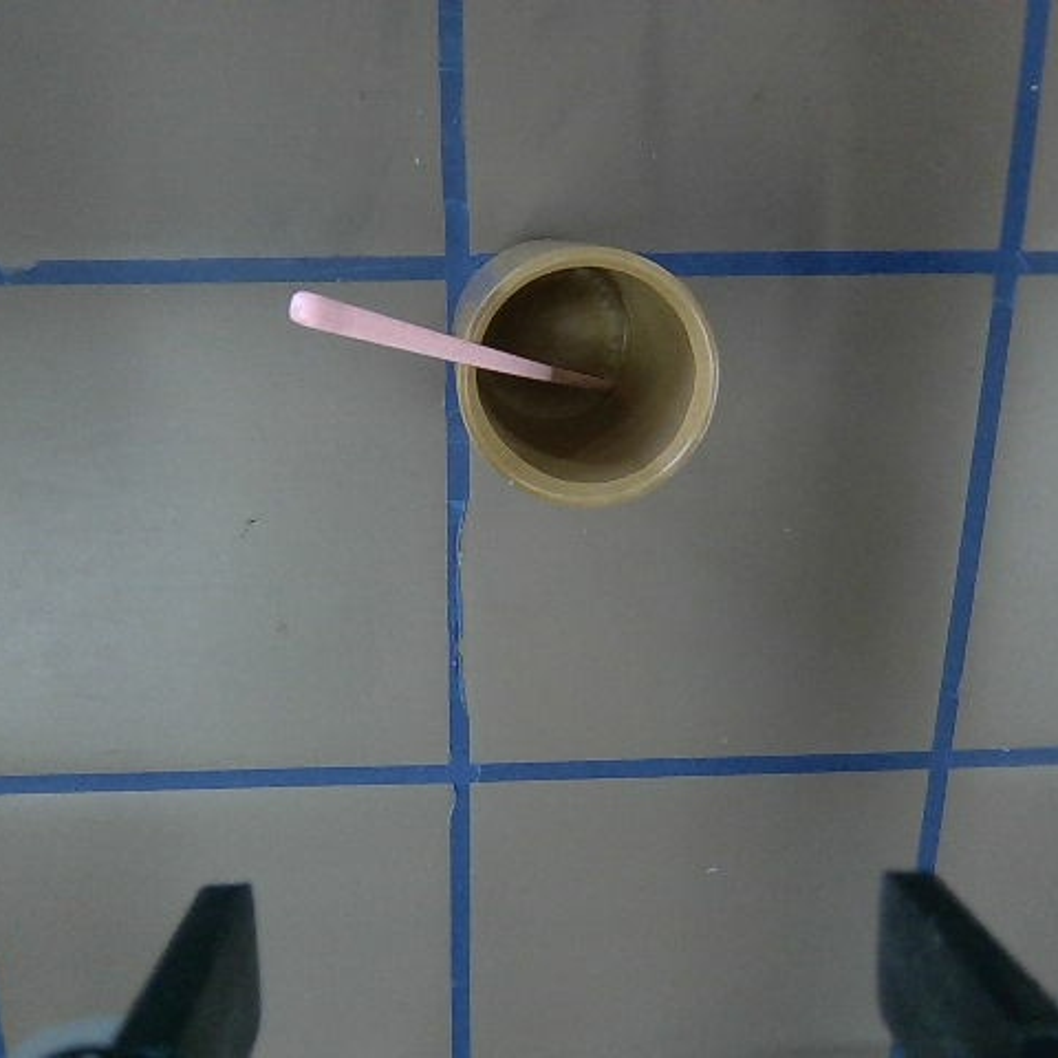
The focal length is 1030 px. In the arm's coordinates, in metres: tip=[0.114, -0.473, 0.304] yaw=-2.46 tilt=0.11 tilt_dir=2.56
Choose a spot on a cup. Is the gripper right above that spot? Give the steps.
Cup: at (596, 309)
Where the gripper would land: (488, 509)
Error right in the picture ≈ 0.045 m
Error up in the picture ≈ 0.087 m
Picture right, in the arm's axes = (cos(yaw), sin(yaw)) = (cos(-2.46), sin(-2.46)) = (-0.777, -0.630)
Picture up, in the arm's axes = (-sin(yaw), cos(yaw)) = (0.630, -0.777)
Move = error right × picture right + error up × picture up = 0.045 × (-0.777, -0.630) + 0.087 × (0.630, -0.777) = (0.020, -0.096) m
Target = tip + move = (0.114, -0.473) + (0.020, -0.096) = (0.134, -0.569) m
Distance to move = √(0.020² + (-0.096)²) = 0.098 m
Lined up (within 0.02 m)? 0.098 ≥ 0.02, so no
